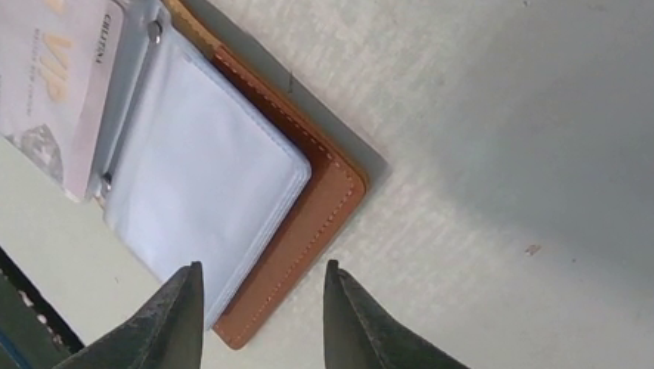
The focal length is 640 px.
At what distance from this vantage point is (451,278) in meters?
0.173

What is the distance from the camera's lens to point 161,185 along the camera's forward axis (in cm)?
20.8

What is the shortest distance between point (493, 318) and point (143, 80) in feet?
0.405

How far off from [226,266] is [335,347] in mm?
87

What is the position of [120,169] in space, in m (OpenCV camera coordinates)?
(-0.074, -0.005, 0.222)

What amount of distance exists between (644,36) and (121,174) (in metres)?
0.165

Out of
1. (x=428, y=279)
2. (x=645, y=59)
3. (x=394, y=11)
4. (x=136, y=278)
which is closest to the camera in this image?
(x=645, y=59)

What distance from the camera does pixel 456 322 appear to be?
0.178 metres

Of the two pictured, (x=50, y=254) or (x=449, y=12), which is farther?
(x=50, y=254)

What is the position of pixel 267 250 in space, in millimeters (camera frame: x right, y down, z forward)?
(-19, 21, 198)

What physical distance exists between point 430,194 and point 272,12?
0.063 m

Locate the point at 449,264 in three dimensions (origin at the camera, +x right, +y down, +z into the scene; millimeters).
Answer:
(32, 22, 172)

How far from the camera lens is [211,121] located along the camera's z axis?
0.183m

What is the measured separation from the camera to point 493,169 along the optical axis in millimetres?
154

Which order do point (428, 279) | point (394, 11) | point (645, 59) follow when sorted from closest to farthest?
1. point (645, 59)
2. point (394, 11)
3. point (428, 279)

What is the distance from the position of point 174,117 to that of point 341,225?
2.40 inches

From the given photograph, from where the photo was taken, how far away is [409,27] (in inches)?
5.95

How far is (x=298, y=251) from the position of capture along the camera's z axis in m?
0.192

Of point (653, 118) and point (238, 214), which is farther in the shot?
point (238, 214)

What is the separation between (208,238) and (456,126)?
89 mm

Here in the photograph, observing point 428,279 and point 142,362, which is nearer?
point 142,362

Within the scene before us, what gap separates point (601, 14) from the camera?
129mm

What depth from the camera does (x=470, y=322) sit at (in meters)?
0.176
